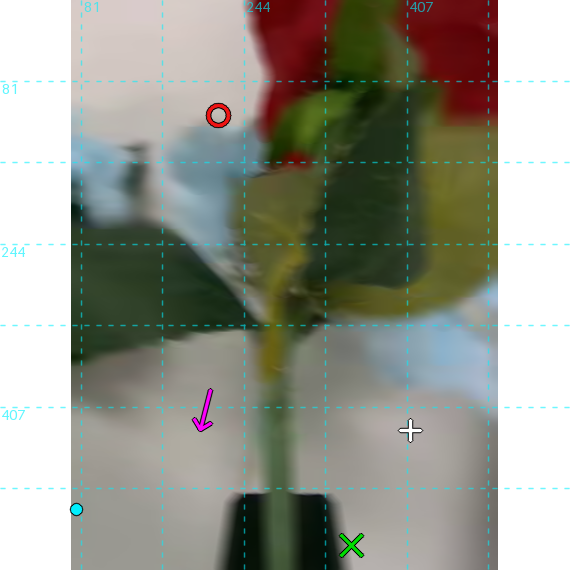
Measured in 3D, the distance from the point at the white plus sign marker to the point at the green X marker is 6.4 centimeters.
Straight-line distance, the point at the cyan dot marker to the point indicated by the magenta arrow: 9.5 centimeters.
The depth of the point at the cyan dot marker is 24.7 centimeters.
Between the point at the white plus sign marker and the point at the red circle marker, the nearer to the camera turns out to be the point at the white plus sign marker.
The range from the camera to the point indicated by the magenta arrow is 23.9 centimeters.
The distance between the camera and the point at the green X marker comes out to 20.4 centimeters.
